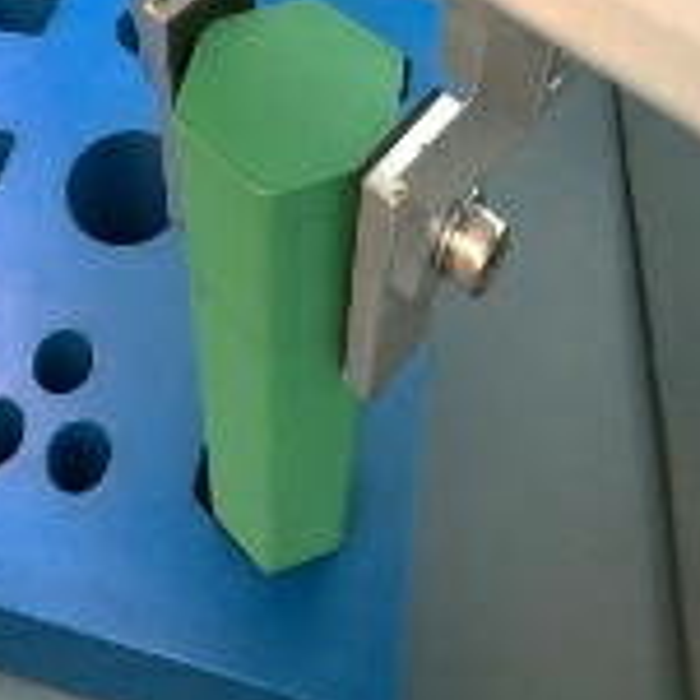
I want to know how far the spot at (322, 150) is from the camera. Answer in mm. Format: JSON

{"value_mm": 112}

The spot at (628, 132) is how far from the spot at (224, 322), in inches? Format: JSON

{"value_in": 11.0}

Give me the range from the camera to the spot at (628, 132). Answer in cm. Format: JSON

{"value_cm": 35.7}

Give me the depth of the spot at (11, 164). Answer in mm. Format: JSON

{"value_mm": 245}

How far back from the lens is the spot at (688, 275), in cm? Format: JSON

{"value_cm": 29.9}

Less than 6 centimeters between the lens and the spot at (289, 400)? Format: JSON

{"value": false}

